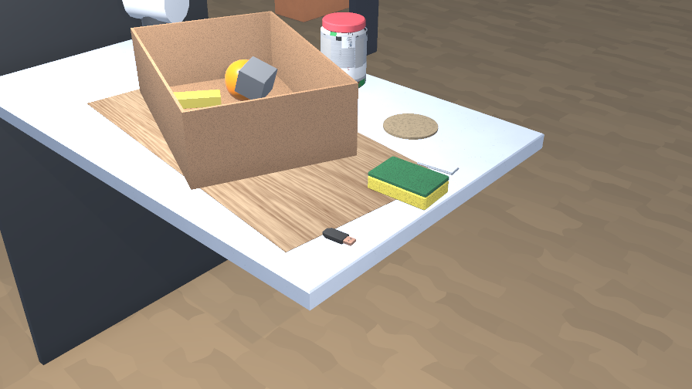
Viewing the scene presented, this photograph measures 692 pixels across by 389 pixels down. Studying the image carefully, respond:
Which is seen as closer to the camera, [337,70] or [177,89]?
[337,70]

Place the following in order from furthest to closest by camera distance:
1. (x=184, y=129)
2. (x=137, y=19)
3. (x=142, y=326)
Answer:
(x=142, y=326) → (x=137, y=19) → (x=184, y=129)

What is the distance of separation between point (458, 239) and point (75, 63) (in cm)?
121.3

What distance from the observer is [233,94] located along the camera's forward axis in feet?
4.007

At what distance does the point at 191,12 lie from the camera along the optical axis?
1.627m

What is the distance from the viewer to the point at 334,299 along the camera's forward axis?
6.204 feet

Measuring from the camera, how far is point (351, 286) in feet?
6.353

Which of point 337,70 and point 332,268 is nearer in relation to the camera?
point 332,268

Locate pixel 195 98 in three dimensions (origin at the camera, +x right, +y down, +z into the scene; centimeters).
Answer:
(-26.0, -16.6, 121.5)

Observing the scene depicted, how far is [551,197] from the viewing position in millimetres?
2348

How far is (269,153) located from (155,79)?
0.227 m

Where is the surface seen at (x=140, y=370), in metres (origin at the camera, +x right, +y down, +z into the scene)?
(-0.486, 0.417, 1.660)

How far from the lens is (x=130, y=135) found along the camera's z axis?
113.8 centimetres

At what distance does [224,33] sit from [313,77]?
230mm

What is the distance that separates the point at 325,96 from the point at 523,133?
35.8 cm

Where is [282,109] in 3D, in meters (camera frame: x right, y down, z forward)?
(-0.090, -0.121, 0.994)

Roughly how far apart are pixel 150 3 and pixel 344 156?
548mm

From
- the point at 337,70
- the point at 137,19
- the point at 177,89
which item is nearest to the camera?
the point at 337,70

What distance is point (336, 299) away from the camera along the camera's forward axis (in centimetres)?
188.8

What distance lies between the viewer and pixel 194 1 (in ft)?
5.320

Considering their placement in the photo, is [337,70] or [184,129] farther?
[337,70]

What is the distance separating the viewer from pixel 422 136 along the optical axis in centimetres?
114.1

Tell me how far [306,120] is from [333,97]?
0.165 ft
